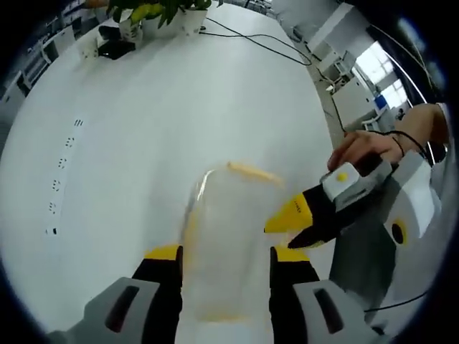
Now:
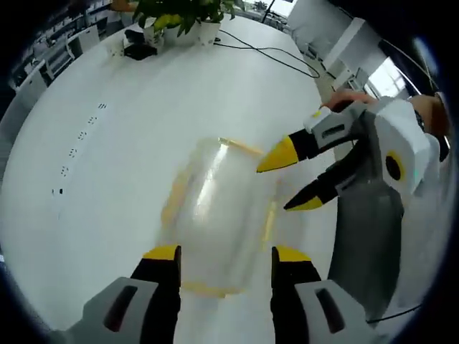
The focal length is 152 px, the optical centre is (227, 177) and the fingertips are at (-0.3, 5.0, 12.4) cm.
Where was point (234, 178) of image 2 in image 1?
[238, 204]
